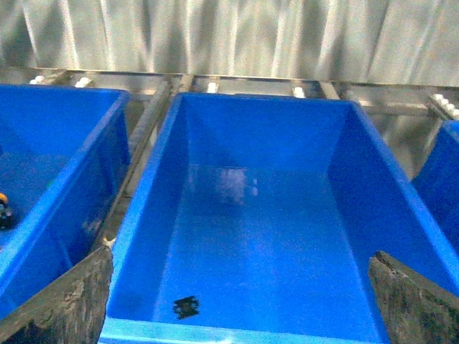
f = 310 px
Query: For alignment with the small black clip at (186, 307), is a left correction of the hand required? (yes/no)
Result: yes
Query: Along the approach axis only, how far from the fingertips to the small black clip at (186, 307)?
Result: 22.6 centimetres
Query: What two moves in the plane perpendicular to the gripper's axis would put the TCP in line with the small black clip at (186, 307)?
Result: 4.1 centimetres to the left, then 30.3 centimetres down
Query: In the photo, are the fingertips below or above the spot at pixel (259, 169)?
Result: below
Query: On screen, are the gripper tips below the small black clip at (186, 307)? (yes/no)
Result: no
